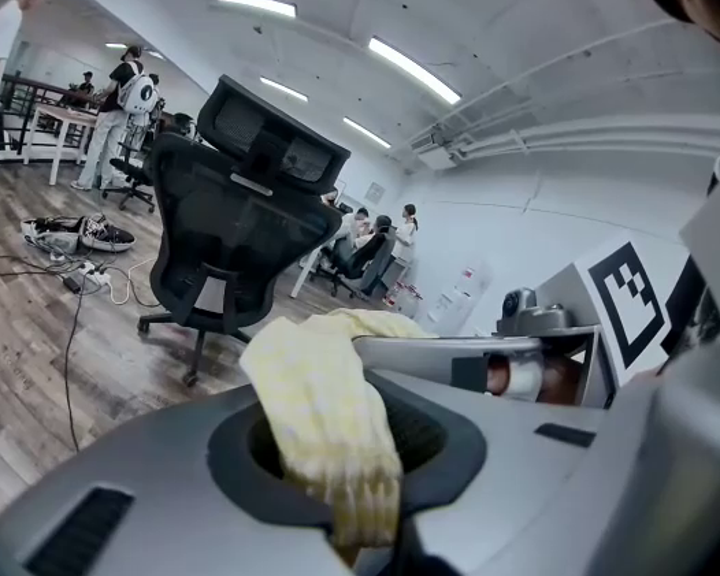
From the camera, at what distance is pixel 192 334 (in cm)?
88.9

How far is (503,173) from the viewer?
8.206 feet

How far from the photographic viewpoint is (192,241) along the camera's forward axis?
47.8 cm

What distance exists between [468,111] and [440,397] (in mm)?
3990

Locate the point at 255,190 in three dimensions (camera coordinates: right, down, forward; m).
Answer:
(-0.218, -0.204, 0.372)

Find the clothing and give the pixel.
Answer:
(319, 427)

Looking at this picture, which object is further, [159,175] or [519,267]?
[519,267]

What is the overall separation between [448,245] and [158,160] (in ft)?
11.03

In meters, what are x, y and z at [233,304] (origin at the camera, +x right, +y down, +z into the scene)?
(-0.445, 0.065, 0.652)

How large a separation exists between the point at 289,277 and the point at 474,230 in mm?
2571

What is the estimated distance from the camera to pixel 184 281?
1.826 ft

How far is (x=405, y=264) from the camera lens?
3.68 m

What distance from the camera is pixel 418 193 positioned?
465.8 cm

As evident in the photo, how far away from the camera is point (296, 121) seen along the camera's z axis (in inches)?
9.95

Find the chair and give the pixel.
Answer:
(232, 231)

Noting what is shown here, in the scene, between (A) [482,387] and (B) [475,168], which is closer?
(A) [482,387]

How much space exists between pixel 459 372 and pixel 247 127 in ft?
1.50

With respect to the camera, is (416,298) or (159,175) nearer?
(159,175)

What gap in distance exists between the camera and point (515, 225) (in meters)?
2.13
